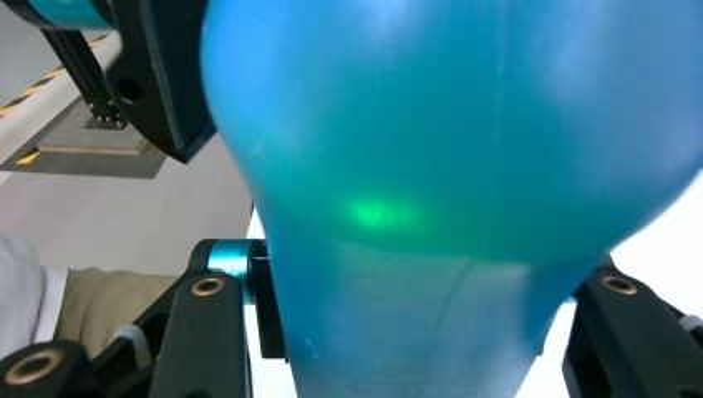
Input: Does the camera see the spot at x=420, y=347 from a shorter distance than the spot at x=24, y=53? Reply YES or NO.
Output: YES
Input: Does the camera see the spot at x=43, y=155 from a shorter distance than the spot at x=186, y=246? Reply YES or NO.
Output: NO
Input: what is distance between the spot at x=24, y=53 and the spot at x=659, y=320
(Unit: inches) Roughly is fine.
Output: 105 in
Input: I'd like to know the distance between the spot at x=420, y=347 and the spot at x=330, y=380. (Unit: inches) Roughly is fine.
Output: 1 in
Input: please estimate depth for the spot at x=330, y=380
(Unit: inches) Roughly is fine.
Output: 3 in
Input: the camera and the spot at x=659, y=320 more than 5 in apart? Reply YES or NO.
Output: NO
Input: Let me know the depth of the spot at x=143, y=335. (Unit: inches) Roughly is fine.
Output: 3 in
